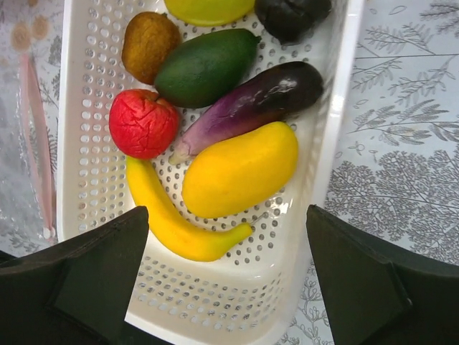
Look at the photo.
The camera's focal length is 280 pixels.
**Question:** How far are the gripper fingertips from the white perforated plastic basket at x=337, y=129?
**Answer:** roughly 0.088 metres

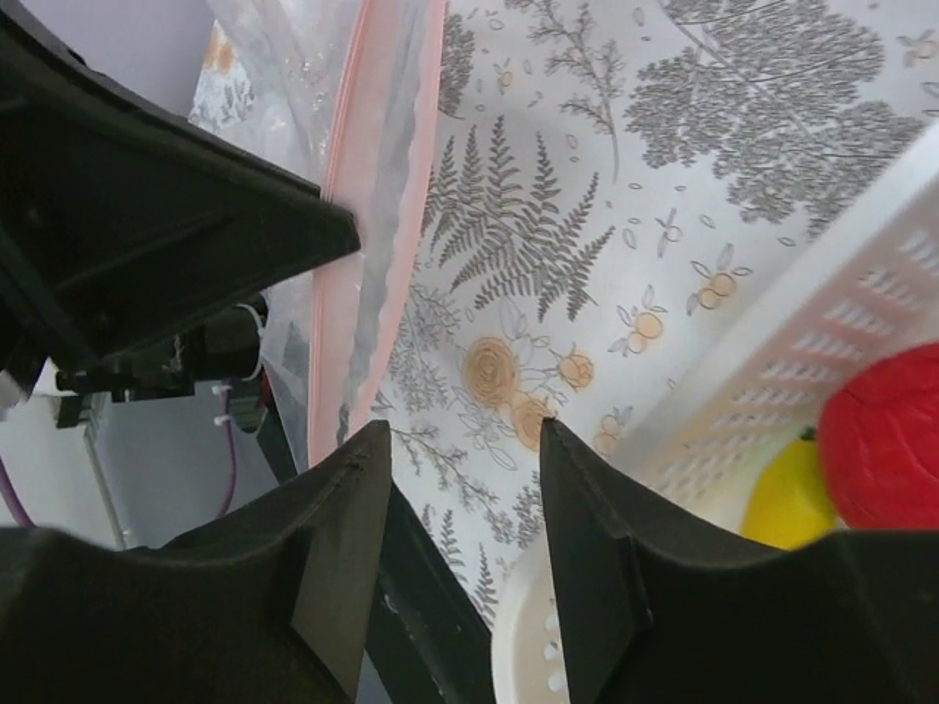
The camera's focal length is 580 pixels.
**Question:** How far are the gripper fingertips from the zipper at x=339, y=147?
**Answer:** roughly 0.088 metres

